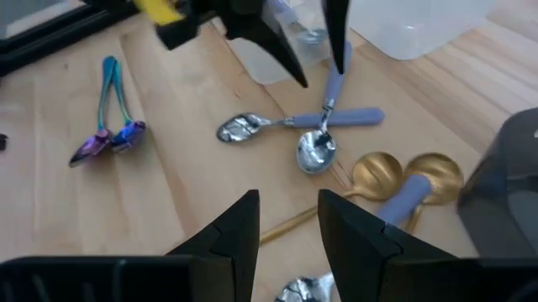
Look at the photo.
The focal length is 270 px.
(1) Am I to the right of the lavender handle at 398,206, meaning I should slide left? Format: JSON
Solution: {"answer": false}
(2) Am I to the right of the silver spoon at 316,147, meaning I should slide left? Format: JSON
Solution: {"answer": false}
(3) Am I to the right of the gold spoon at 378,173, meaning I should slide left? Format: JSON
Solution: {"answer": false}
